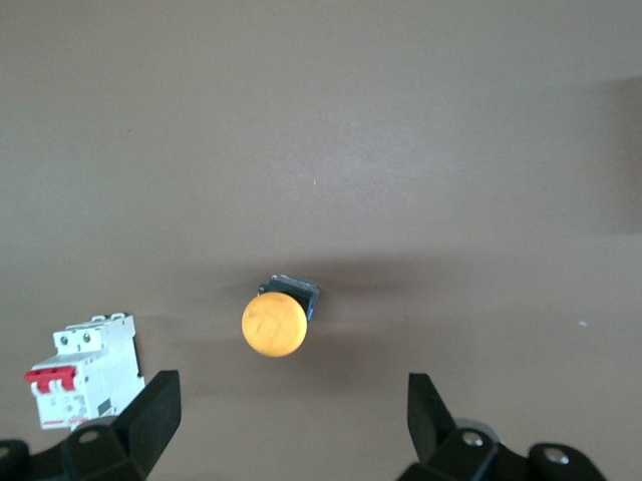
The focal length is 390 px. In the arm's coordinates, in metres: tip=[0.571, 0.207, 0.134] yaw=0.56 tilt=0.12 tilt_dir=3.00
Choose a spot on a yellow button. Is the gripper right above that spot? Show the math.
Yellow button: at (274, 322)
Going straight down, the gripper lands at: (324, 310)
Gap right in the image ≈ -0.023 m
Gap up in the image ≈ 0.010 m (as if seen from straight overhead; perspective puts the point's pixel below the landing spot)
Image right, in the arm's axes = (cos(yaw), sin(yaw)) = (cos(0.56), sin(0.56)) = (0.847, 0.531)
Image up, in the arm's axes = (-sin(yaw), cos(yaw)) = (-0.531, 0.847)
Move = gap right * image right + gap up * image up = -0.023 * (0.847, 0.531) + 0.010 * (-0.531, 0.847) = (-0.025, -0.004) m
Target = tip + move = (0.571, 0.207) + (-0.025, -0.004) = (0.546, 0.203) m
Distance to move = sqrt((-0.025)^2 + (-0.004)^2) = 0.025 m
Lined up (within 0.02 m)? 0.025 >= 0.02, so no
